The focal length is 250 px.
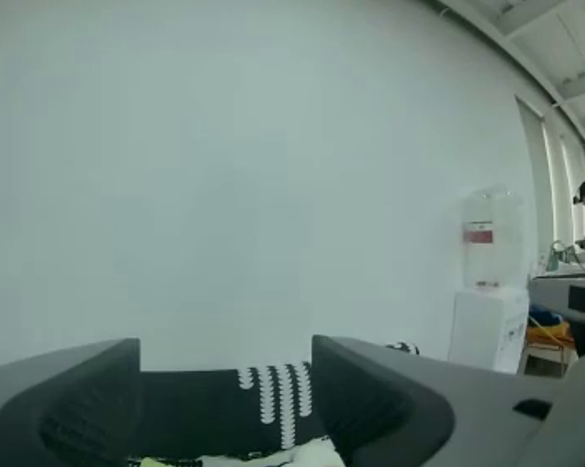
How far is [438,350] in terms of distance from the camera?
1.211 m

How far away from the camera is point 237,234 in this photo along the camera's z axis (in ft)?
2.637

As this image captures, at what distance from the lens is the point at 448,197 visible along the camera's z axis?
1242mm

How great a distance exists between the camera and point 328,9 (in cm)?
101.7

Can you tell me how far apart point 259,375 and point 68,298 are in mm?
671

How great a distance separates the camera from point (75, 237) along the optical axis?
0.590 metres

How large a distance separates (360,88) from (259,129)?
0.547m

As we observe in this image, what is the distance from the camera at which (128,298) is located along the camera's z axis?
658mm

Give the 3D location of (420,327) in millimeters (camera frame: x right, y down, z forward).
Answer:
(607, 433, 1143)

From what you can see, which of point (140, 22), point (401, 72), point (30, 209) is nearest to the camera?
point (30, 209)

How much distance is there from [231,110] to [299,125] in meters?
0.260

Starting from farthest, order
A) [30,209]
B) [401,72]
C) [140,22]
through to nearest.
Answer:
1. [401,72]
2. [140,22]
3. [30,209]

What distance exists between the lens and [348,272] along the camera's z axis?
97.5 centimetres

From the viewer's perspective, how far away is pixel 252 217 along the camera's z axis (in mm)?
826

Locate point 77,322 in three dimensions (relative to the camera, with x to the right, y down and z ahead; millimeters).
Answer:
(-654, 298, 584)

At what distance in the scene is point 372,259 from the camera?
1.021m

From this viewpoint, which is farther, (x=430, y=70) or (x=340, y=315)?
(x=430, y=70)

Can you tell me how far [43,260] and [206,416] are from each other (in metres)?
0.718

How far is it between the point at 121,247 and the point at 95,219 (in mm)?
126

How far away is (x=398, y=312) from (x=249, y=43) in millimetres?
1270

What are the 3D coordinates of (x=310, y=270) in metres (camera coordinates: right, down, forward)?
(0.066, 0.133, 0.909)

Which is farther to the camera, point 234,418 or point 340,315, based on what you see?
point 340,315

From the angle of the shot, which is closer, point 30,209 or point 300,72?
point 30,209
